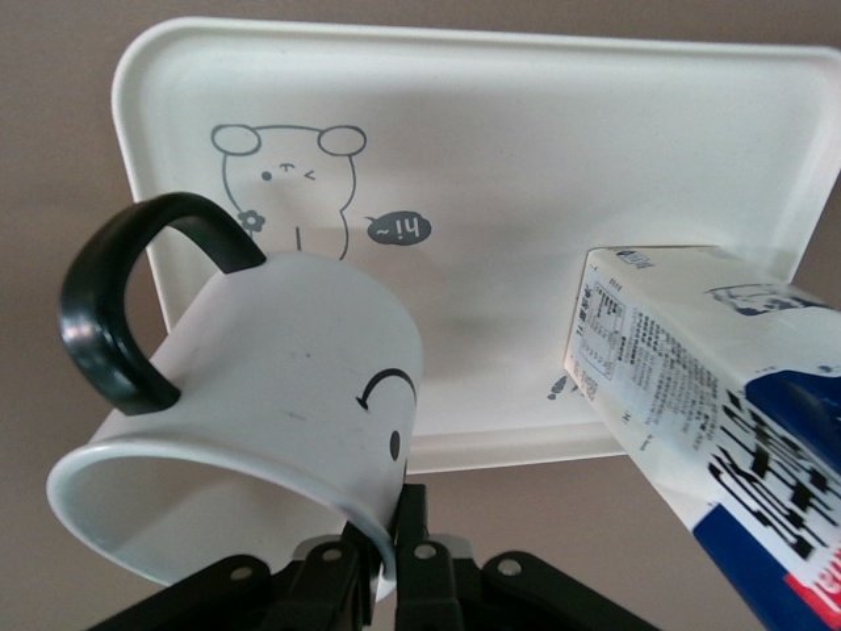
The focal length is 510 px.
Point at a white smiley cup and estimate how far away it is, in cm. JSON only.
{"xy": [270, 439], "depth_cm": 11.3}
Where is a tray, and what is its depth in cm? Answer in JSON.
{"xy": [456, 163], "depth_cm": 21.5}
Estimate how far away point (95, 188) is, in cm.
20.0
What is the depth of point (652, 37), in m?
0.203
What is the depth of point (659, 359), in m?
0.200
